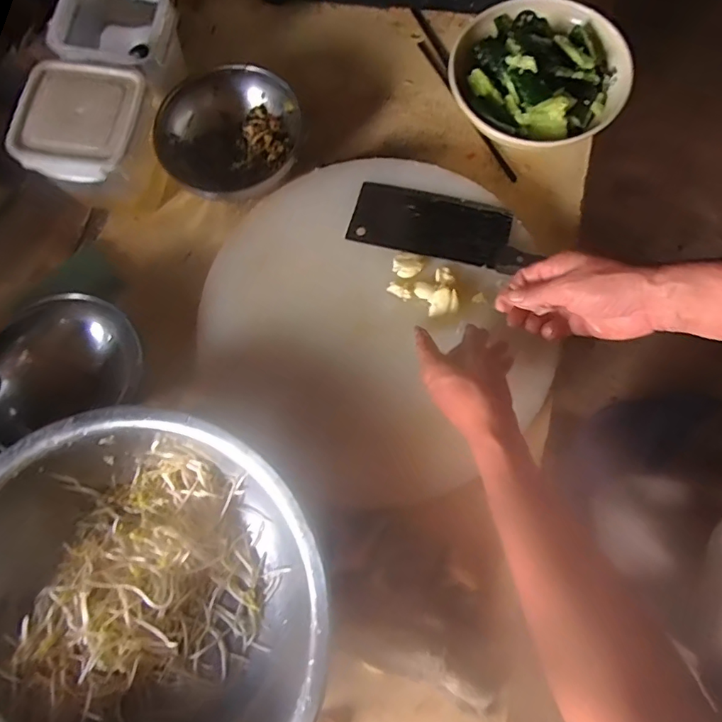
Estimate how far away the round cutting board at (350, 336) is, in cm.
52.9
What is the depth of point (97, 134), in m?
0.521
